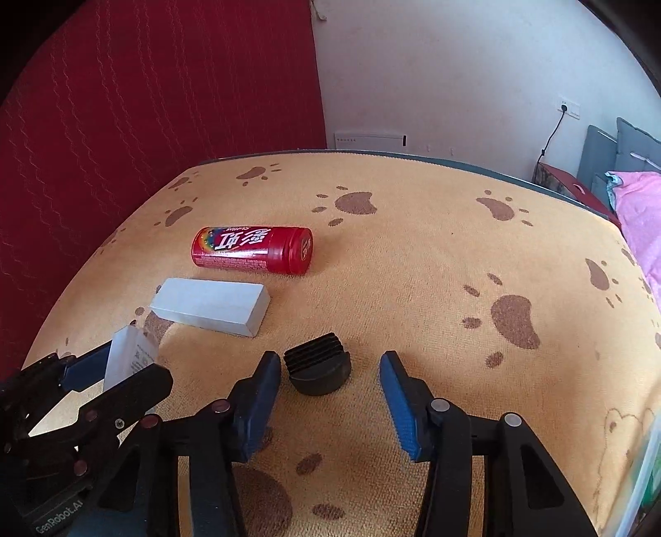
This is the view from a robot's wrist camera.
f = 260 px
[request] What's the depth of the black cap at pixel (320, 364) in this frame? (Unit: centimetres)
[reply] Roughly 11.2 centimeters
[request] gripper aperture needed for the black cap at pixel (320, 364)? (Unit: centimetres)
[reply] Roughly 2.9 centimeters
